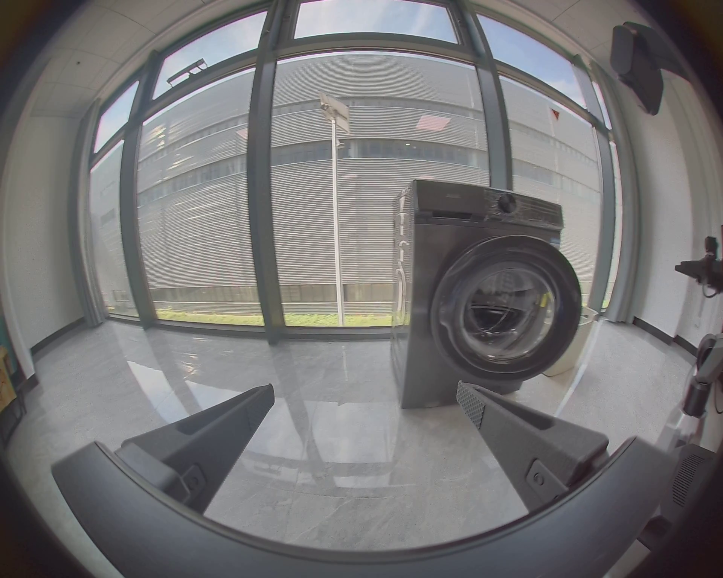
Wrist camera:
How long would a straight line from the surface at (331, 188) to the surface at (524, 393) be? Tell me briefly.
approx 149.3 cm

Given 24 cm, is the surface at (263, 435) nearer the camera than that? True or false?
false

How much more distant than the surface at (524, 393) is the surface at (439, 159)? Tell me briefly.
About 32.1 cm further away.

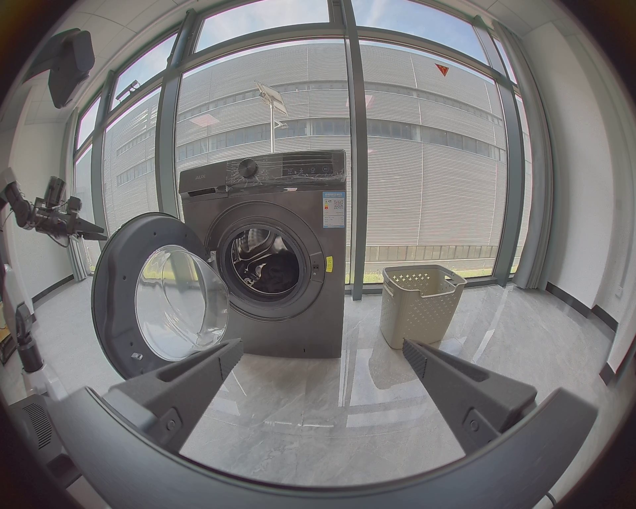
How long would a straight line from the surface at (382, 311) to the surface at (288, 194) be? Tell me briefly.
approx 71.5 cm

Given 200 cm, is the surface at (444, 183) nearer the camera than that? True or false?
true

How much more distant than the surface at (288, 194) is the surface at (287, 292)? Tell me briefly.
About 15.9 cm further away.

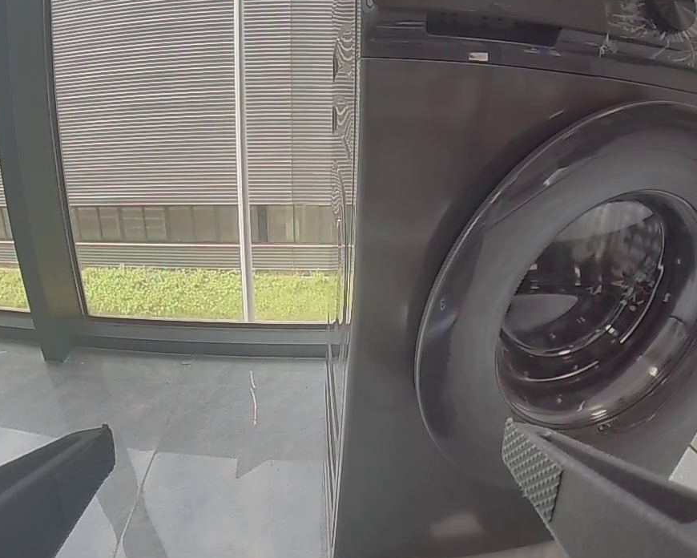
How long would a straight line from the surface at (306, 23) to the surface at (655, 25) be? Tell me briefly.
approx 74.2 cm

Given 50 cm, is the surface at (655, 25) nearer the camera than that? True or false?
true

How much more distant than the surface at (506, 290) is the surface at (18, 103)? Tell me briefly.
About 30.8 cm further away.

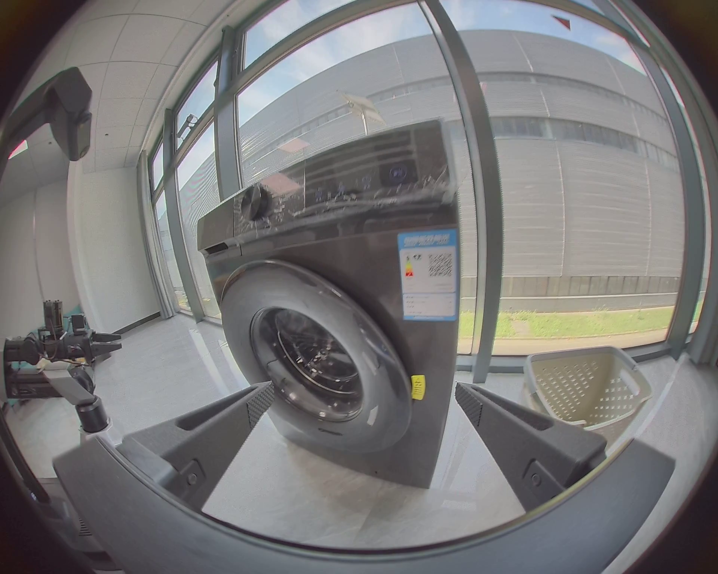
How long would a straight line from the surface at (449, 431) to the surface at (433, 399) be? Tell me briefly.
approx 51.6 cm

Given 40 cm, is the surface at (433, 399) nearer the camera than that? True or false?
true

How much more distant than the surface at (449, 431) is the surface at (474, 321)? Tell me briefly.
About 20.2 cm further away.

